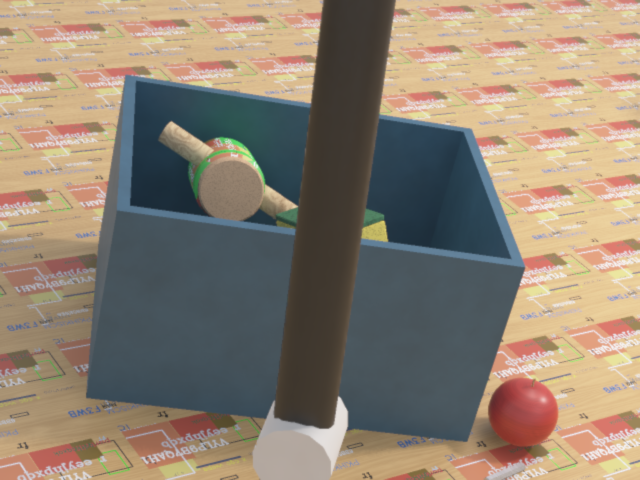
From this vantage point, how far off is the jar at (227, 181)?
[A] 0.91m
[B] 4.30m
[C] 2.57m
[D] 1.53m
D

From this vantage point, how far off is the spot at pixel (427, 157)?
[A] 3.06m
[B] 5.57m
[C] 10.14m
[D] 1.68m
D

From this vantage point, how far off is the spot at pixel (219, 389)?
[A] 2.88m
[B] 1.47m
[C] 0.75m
B

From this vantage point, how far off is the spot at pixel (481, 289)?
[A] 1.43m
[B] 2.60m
A

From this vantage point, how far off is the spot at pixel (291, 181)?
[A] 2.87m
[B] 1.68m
B

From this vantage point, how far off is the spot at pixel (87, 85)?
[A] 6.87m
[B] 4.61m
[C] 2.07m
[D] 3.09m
C

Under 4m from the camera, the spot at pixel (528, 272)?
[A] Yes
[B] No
A

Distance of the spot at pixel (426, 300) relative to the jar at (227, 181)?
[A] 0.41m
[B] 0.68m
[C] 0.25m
C

